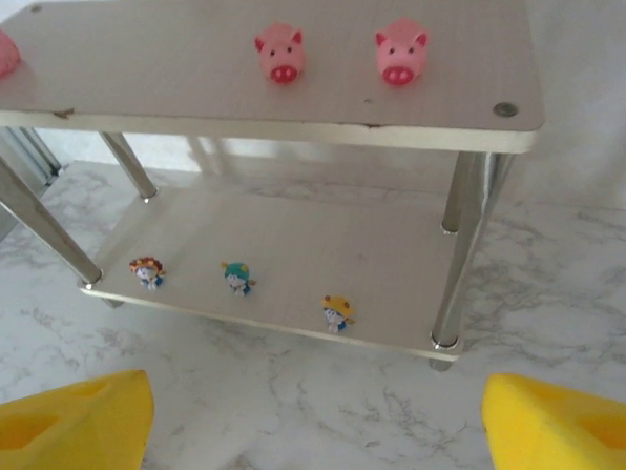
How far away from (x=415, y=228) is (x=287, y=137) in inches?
12.95

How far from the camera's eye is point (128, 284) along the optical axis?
0.546 metres

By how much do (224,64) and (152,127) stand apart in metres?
0.073

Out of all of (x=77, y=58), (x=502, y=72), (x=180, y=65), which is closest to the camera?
(x=502, y=72)

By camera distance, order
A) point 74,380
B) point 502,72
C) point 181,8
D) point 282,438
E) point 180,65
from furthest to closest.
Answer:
1. point 74,380
2. point 282,438
3. point 181,8
4. point 180,65
5. point 502,72

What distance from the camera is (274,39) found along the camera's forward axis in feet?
0.868

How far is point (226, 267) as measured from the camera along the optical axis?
487 mm

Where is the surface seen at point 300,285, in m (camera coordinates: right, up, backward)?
(-0.015, -0.062, -0.512)

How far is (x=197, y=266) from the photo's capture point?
0.551 meters

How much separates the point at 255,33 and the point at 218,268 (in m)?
0.306

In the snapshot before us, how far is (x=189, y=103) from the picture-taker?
0.278 meters

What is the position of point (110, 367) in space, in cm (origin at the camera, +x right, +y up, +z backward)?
(-26.8, -17.5, -54.4)

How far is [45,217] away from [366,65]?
402 millimetres

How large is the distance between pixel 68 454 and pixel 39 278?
71.7 centimetres

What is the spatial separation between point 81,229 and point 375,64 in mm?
636

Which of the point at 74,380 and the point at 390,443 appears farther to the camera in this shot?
the point at 74,380

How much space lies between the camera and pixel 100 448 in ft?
0.243

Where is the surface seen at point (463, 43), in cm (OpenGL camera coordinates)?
(10.3, 13.1, -28.1)

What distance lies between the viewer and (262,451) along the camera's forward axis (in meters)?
0.458

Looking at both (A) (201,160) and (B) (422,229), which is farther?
(A) (201,160)

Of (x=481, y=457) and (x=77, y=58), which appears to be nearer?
(x=77, y=58)

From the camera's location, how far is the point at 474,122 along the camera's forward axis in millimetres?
227

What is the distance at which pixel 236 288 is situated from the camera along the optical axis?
0.509m
